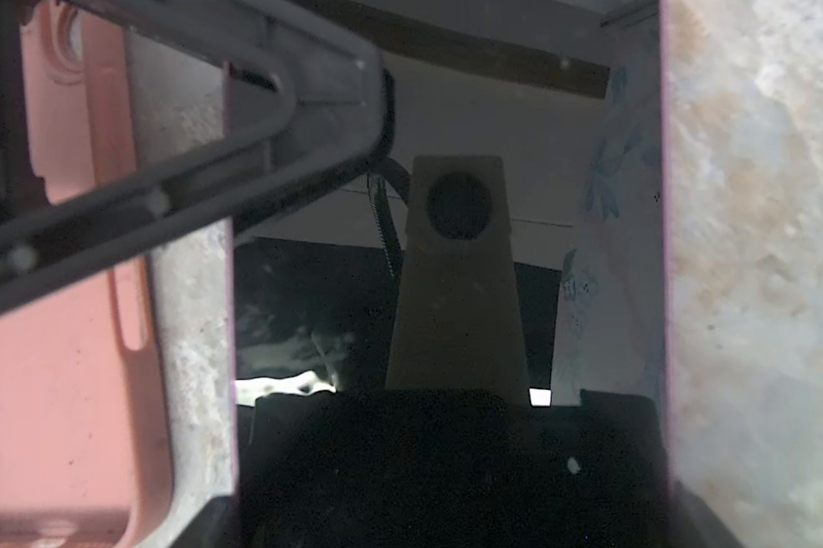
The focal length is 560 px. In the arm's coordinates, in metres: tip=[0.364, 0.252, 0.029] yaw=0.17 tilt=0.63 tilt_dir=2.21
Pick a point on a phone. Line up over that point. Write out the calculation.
Phone: pixel (448, 54)
Where the gripper would land: (472, 494)
Offset right in the picture ≈ -0.003 m
Offset up in the picture ≈ 0.080 m
Picture right, in the arm's axes = (cos(yaw), sin(yaw)) = (cos(0.17), sin(0.17)) = (0.986, 0.169)
Picture up, in the arm's axes = (-sin(yaw), cos(yaw)) = (-0.169, 0.986)
Move = offset right × picture right + offset up × picture up = -0.003 × (0.986, 0.169) + 0.080 × (-0.169, 0.986) = (-0.016, 0.078) m
New position = tip + move = (0.364, 0.252) + (-0.016, 0.078) = (0.348, 0.330) m
Length of the move = √((-0.016)² + 0.078²) = 0.080 m
Lined up before moving (within 0.02 m)? 0.080 ≥ 0.02, so no
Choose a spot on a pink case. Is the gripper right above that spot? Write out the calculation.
Pink case: pixel (40, 402)
Where the gripper would land: (472, 494)
Offset right in the picture ≈ -0.115 m
Offset up in the picture ≈ 0.009 m
Picture right, in the arm's axes = (cos(yaw), sin(yaw)) = (cos(0.17), sin(0.17)) = (0.986, 0.169)
Picture up, in the arm's axes = (-sin(yaw), cos(yaw)) = (-0.169, 0.986)
Move = offset right × picture right + offset up × picture up = -0.115 × (0.986, 0.169) + 0.009 × (-0.169, 0.986) = (-0.115, -0.011) m
New position = tip + move = (0.364, 0.252) + (-0.115, -0.011) = (0.249, 0.241) m
Length of the move = √((-0.115)² + (-0.011)²) = 0.116 m
Lined up (within 0.02 m)? 0.116 ≥ 0.02, so no
